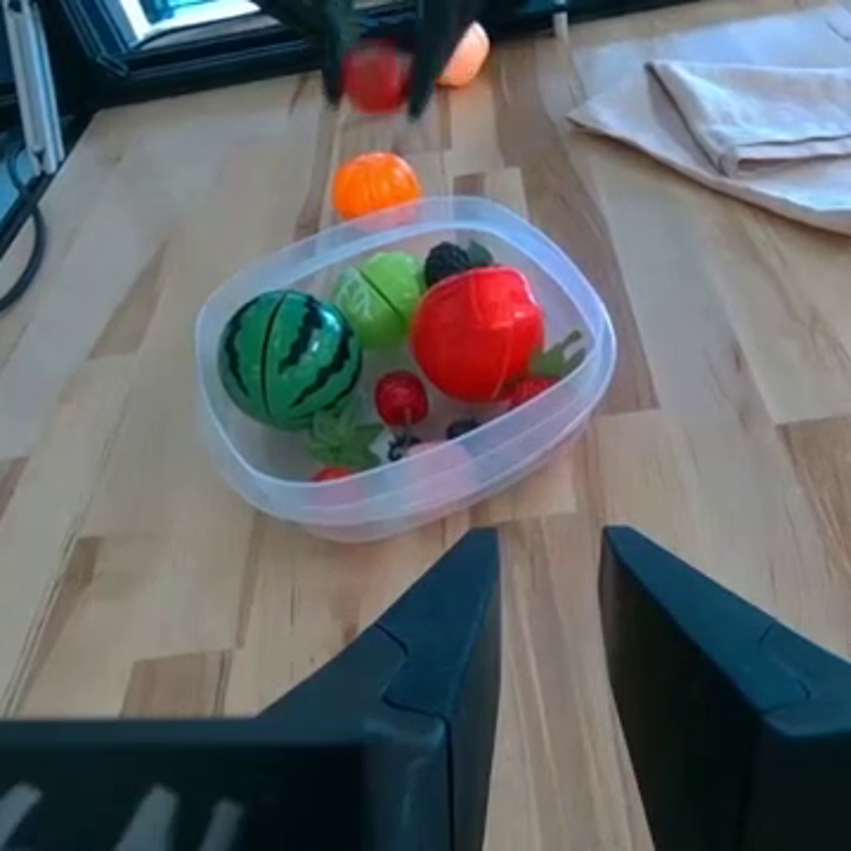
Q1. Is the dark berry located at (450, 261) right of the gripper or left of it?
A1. Left.

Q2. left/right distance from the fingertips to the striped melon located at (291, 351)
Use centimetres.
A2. 8.9 centimetres to the left.

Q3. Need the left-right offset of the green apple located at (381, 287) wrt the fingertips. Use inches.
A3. 2.2 inches to the left.

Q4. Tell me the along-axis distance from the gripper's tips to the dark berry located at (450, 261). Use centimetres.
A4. Roughly 24.3 centimetres.

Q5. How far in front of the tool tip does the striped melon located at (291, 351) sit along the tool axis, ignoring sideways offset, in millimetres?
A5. Roughly 199 millimetres.

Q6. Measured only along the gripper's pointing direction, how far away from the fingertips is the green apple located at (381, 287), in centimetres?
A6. Roughly 23.3 centimetres.

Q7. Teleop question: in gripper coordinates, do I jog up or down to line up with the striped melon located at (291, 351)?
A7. Down.

